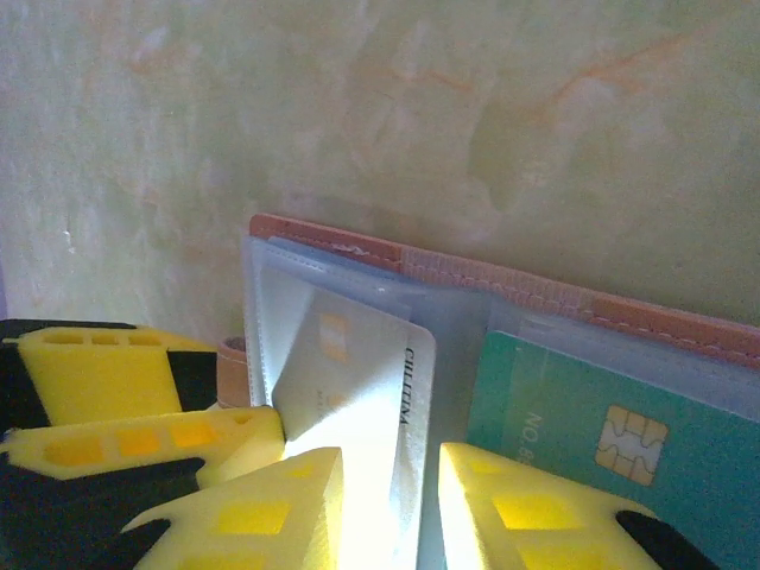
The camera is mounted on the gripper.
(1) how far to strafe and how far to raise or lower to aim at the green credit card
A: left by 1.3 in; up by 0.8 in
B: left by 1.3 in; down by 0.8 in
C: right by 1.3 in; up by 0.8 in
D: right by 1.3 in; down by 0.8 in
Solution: C
